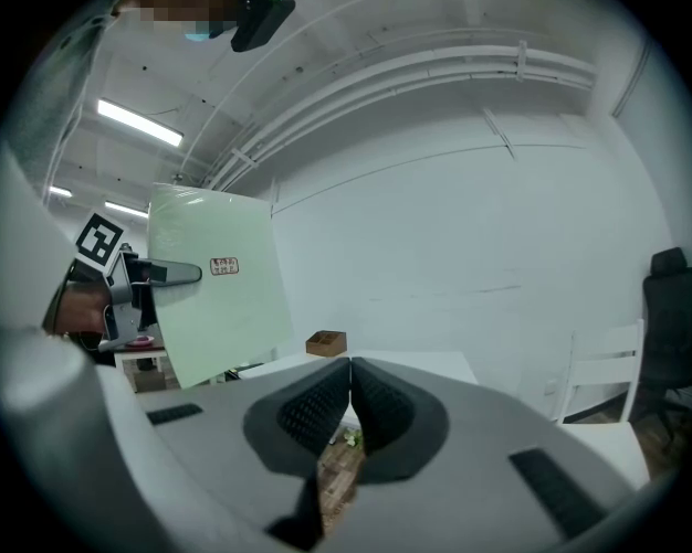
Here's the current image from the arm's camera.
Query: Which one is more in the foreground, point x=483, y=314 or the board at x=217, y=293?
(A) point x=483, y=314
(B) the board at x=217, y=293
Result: B
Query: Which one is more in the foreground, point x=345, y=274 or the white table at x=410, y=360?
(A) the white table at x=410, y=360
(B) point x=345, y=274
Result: A
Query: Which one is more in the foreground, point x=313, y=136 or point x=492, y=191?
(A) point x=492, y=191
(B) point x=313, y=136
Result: A
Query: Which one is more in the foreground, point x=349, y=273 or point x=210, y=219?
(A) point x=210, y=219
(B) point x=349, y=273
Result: A
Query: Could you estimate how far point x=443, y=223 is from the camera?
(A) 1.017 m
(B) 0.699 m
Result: A
